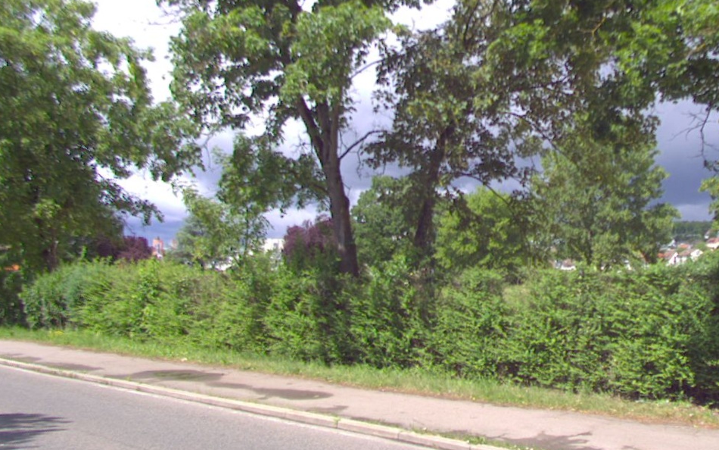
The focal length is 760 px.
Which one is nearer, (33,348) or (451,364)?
(451,364)

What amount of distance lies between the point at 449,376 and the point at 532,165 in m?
6.95

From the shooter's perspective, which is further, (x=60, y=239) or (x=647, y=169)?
(x=647, y=169)

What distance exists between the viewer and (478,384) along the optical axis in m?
11.3

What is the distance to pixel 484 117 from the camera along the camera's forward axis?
1560cm

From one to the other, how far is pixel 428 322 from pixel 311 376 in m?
2.20

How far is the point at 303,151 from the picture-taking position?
60.0 feet

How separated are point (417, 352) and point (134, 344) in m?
8.71

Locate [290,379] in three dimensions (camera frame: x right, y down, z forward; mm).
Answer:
(-1142, 2540, 12933)

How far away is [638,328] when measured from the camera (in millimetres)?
9760

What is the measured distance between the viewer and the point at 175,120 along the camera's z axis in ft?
56.6

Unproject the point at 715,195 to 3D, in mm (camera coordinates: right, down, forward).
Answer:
(18215, -1547, 36787)

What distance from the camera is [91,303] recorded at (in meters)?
22.6

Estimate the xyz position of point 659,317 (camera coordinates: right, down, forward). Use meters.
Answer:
(3.96, 1.18, 9.50)

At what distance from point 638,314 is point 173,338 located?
1243 cm

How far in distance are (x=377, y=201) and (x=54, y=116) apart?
567 inches

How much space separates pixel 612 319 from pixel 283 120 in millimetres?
9146

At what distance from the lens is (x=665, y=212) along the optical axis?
5259cm

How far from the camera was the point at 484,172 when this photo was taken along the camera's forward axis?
1540 centimetres

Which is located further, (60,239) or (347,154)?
(60,239)

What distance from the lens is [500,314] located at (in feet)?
38.5

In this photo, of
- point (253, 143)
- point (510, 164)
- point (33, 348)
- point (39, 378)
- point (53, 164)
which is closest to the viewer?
point (39, 378)

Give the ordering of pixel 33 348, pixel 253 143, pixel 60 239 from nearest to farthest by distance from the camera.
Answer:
1. pixel 253 143
2. pixel 33 348
3. pixel 60 239
